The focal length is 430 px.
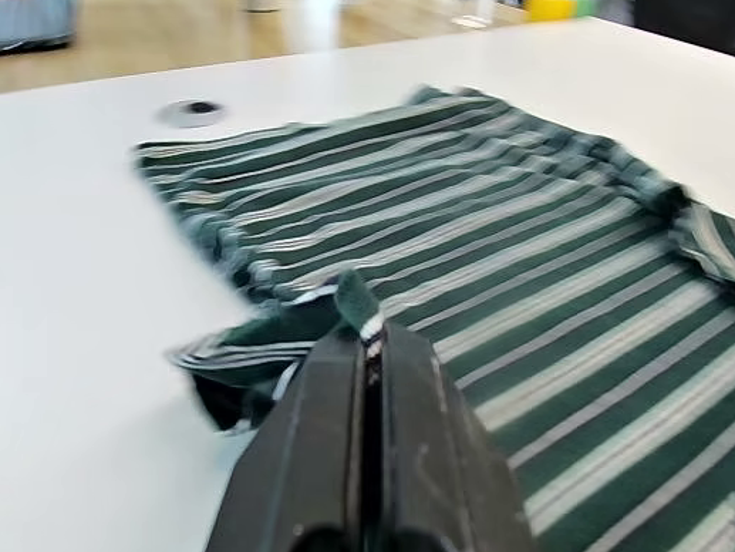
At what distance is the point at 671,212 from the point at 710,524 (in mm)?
174

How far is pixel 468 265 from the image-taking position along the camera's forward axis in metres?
0.222

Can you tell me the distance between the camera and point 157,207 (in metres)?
0.253

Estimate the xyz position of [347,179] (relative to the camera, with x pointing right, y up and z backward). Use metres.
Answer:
(-0.013, 0.062, -0.281)

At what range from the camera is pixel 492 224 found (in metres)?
0.251

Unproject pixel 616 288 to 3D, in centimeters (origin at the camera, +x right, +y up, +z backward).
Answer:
(12.2, -0.6, -21.4)

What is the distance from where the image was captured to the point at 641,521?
0.448 feet

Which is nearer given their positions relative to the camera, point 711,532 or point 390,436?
point 390,436

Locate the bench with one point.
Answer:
(23, 248)

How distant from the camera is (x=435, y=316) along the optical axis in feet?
0.635

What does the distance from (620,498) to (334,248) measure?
0.160 metres

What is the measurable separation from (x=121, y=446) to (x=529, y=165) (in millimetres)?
288

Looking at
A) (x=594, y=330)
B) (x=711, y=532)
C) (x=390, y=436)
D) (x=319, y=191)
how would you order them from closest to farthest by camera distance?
(x=390, y=436) < (x=711, y=532) < (x=594, y=330) < (x=319, y=191)

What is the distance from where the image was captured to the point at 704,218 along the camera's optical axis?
24.0cm

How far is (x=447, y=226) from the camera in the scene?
24.7 centimetres

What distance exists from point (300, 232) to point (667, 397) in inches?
7.21

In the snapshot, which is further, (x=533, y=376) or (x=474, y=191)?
(x=474, y=191)

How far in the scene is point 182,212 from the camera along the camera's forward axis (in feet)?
0.818

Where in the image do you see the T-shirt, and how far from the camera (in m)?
(533, 263), 0.225 m
